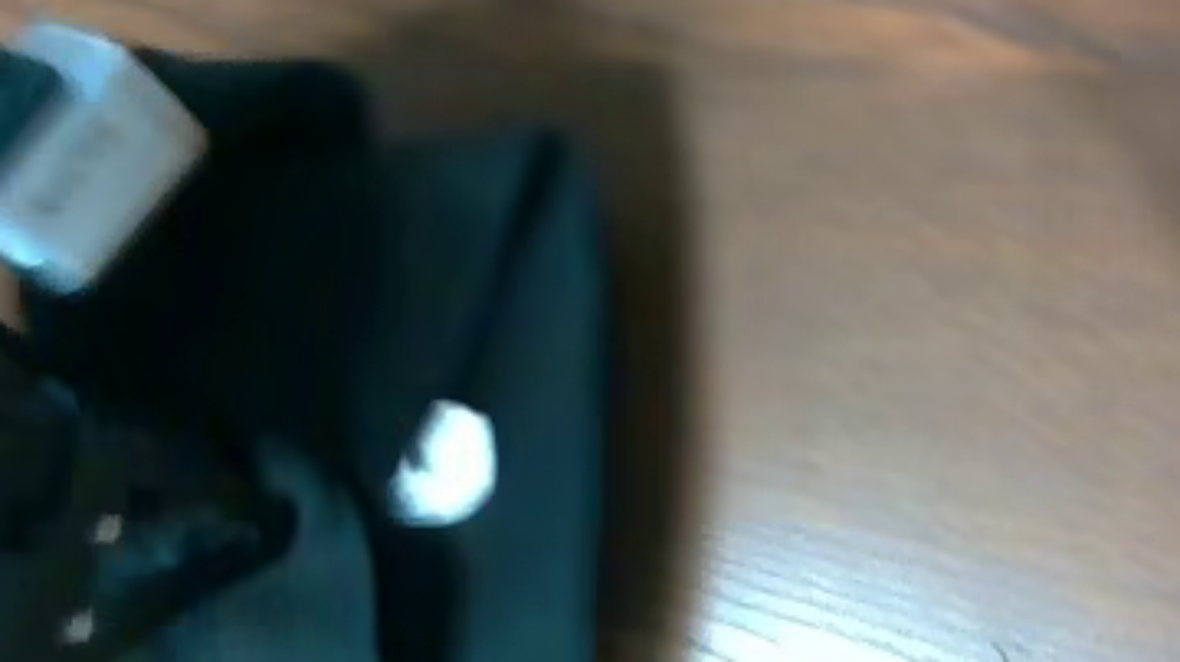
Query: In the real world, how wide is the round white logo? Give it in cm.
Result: Approximately 2.3 cm.
